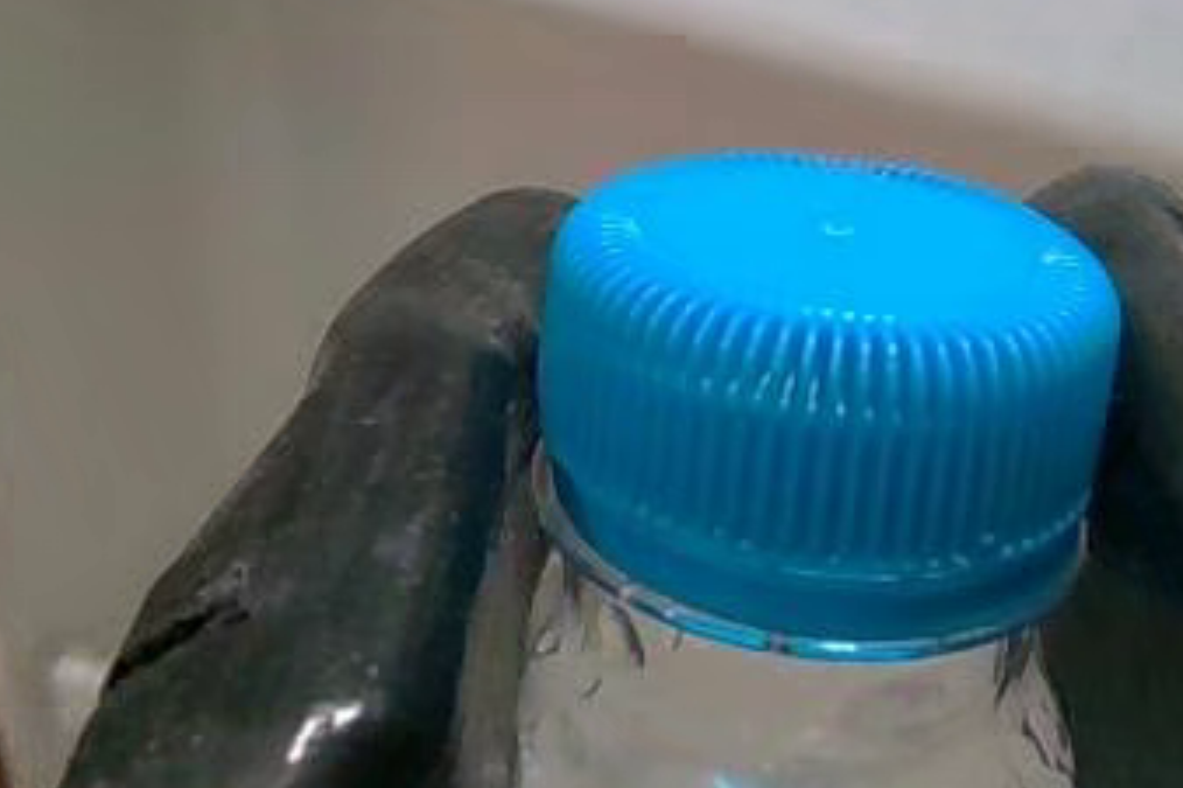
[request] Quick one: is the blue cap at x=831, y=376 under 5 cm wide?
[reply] yes
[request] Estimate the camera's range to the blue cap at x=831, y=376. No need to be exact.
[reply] 6 cm
